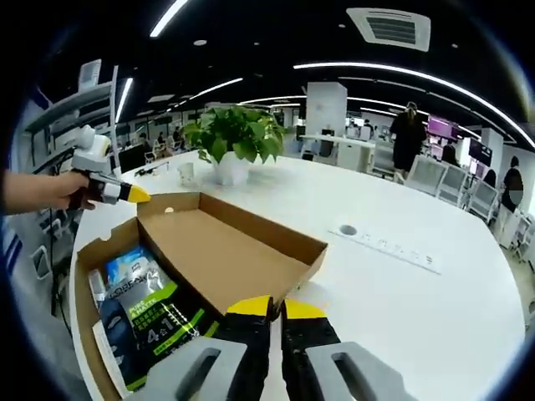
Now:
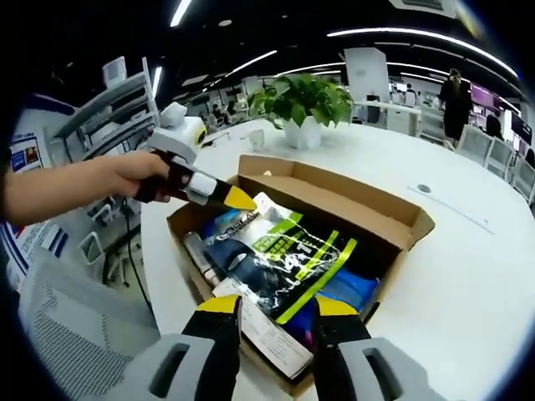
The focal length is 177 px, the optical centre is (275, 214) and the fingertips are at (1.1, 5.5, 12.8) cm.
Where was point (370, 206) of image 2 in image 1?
[273, 246]
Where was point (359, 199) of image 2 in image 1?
[263, 238]
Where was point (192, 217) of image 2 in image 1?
[98, 254]
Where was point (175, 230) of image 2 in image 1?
[83, 266]
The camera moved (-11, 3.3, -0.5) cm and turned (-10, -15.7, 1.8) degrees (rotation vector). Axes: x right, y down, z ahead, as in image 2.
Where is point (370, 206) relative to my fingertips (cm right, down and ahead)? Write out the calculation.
Same point in image 1: (273, 246)
Lens distortion: too large to triangulate
Estimated depth ≈ 28.9 cm
Right of the camera ≈ 17.3 cm
Down from the camera ≈ -1.5 cm
Offset = (right, down, depth) - fingertips = (17.3, -1.5, 28.9) - (1.1, 5.5, 12.8) = (16.2, -7.0, 16.1) cm
Between the fingers? no
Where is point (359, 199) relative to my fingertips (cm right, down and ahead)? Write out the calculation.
Same point in image 1: (263, 238)
Lens distortion: too large to triangulate
Estimated depth ≈ 30.3 cm
Right of the camera ≈ 15.5 cm
Down from the camera ≈ -2.9 cm
Offset = (right, down, depth) - fingertips = (15.5, -2.9, 30.3) - (1.1, 5.5, 12.8) = (14.4, -8.4, 17.5) cm
Between the fingers? no
